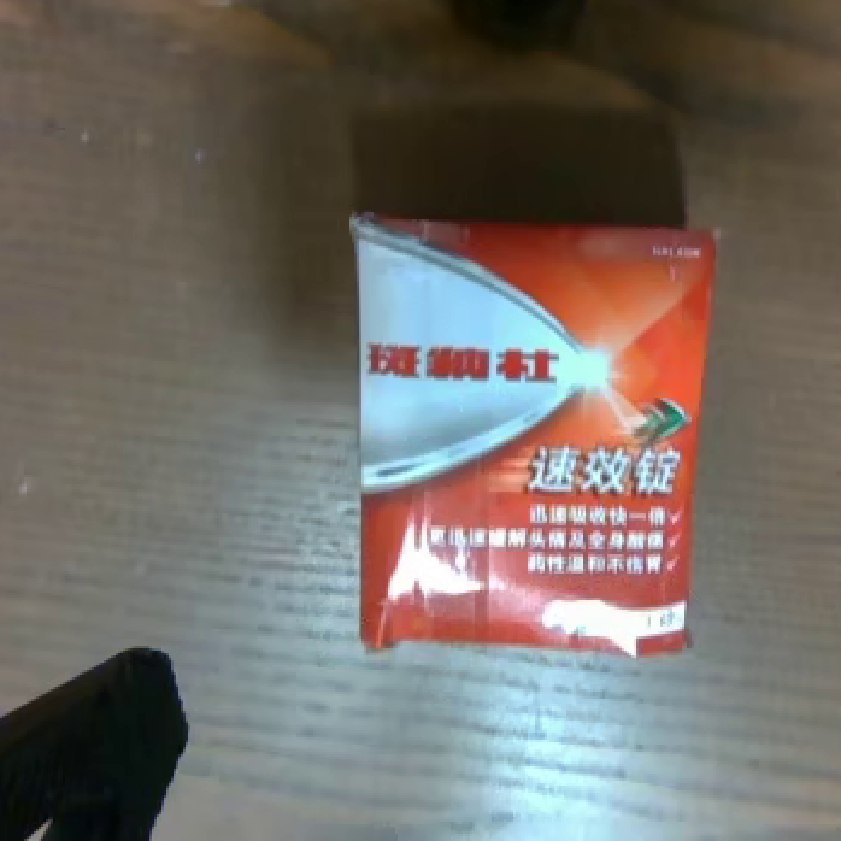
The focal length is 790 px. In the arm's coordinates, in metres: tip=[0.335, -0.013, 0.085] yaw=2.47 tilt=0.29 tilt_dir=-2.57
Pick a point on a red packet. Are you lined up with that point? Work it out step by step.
Red packet: pixel (533, 432)
Going straight down, the gripper lands at: (499, 527)
Offset right in the image ≈ 0.006 m
Offset up in the image ≈ 0.019 m
Image right, in the arm's axes = (cos(yaw), sin(yaw)) = (cos(2.47), sin(2.47)) = (-0.783, 0.622)
Image up, in the arm's axes = (-sin(yaw), cos(yaw)) = (-0.622, -0.783)
Move = offset right · image right + offset up · image up = 0.006 · (-0.783, 0.622) + 0.019 · (-0.622, -0.783) = (-0.017, -0.011) m
Target = tip + move = (0.335, -0.013) + (-0.017, -0.011) = (0.318, -0.024) m
Distance to move = √((-0.017)² + (-0.011)²) = 0.02025 m
Lined up (within 0.02 m)? 0.02025 ≥ 0.02, so no
